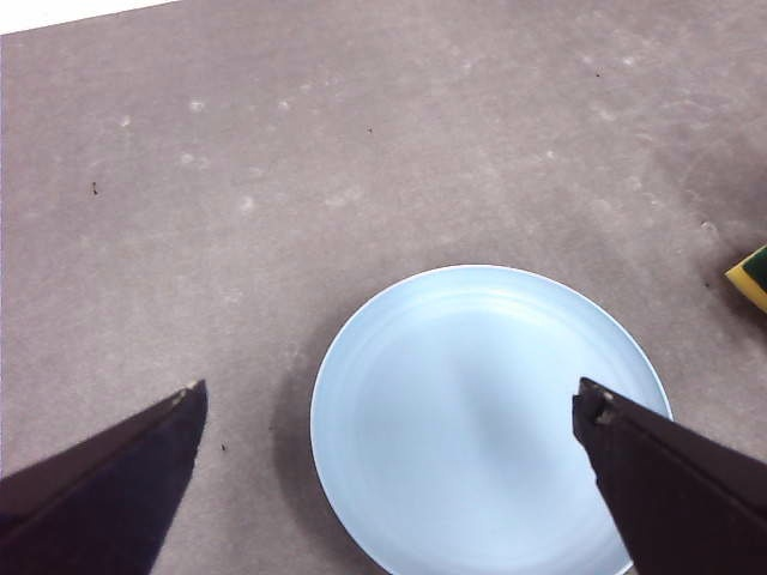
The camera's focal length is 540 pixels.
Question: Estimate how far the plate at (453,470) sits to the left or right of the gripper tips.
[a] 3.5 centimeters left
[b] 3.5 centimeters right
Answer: b

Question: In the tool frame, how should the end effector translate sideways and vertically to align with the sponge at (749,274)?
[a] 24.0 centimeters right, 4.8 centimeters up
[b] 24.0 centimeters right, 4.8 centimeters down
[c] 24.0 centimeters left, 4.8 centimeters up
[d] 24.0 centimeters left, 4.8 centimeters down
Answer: b

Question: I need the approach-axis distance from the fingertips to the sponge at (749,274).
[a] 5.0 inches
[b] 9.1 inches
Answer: b

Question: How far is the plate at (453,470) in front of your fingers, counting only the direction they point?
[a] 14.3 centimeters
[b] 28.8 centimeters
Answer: a

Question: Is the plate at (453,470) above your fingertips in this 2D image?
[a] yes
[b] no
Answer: b

